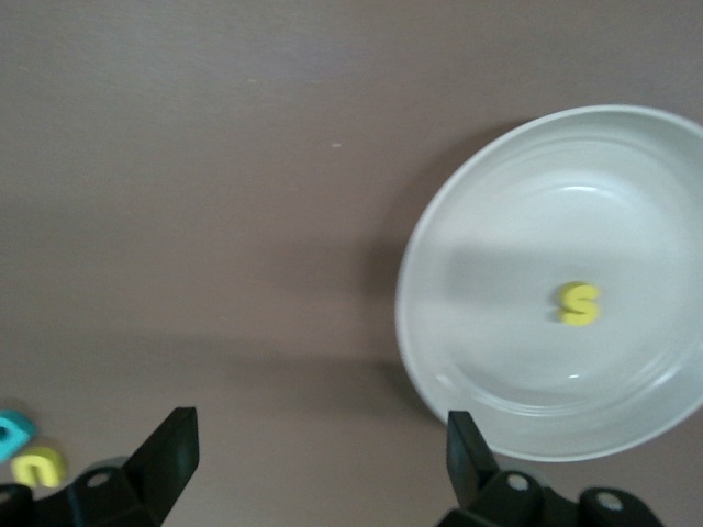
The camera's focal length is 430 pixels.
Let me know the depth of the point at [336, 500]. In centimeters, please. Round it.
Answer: It's about 28 centimeters away.
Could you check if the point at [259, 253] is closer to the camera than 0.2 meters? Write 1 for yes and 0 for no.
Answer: 0
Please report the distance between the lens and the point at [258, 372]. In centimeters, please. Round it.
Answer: 26 centimeters from the camera.
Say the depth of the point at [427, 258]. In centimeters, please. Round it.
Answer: Estimated at 23 centimeters.
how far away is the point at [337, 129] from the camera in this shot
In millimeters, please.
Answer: The camera is 224 millimeters from the point at [337, 129].
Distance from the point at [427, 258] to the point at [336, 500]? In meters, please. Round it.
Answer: Just about 0.18 meters.
